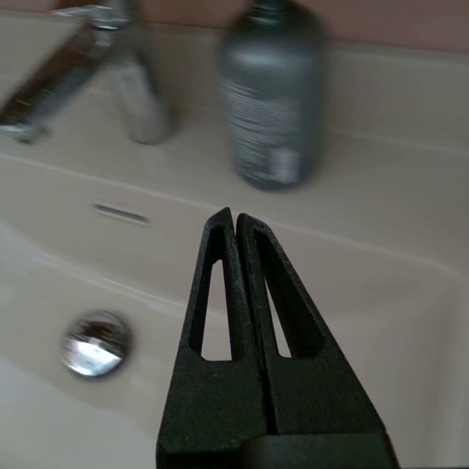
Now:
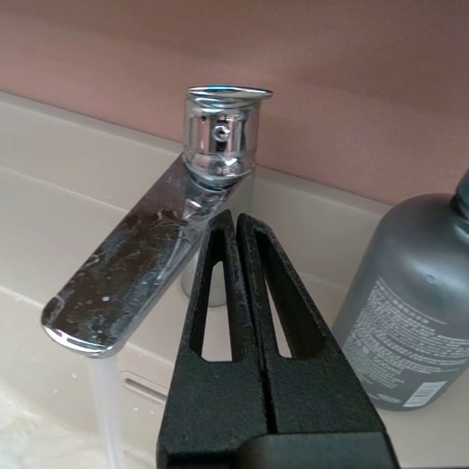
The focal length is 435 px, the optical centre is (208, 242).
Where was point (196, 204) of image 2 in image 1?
[96, 45]
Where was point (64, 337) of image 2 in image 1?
[5, 130]
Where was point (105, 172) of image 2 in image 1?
hidden
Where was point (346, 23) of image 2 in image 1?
out of view
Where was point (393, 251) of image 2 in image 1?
[227, 48]
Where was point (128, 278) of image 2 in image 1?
[46, 94]
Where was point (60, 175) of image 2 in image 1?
hidden
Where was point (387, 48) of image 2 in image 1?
out of view
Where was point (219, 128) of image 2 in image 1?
out of view
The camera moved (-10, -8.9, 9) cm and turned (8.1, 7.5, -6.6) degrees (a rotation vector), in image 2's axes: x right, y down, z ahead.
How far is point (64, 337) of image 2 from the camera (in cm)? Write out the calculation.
Same point in image 1: (5, 130)
Lens distortion: small
Corrected for the turn = (5, 130) rotated by (-8.1, -7.5, 6.6) degrees = (-50, 162)
Parallax in y = 162 - 337 = -175 px
Pixels from centre = 162 - 242 = -80 px
Depth = (focal length * move down - pixels from centre * move ahead) / parallax = (435 * (-8.9) - (-80) * 9) / (-175) = (-3871.5 - (-720)) / (-175) = -3151.5 / (-175) = 18.0 cm
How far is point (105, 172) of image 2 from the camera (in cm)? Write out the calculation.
Same point in image 1: hidden, so can't triangulate
Depth by eye: about 37.5 cm
